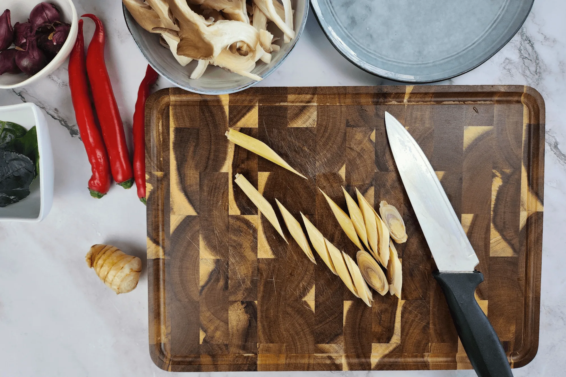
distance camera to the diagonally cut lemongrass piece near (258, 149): 39.0 centimeters
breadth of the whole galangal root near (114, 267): 3.3 centimeters
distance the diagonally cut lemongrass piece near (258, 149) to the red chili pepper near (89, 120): 16.4 centimeters
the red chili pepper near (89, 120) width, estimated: 1.6 centimeters
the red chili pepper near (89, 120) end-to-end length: 16.7 centimeters
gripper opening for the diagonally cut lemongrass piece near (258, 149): 1.3 centimeters
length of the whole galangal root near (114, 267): 5.4 centimeters
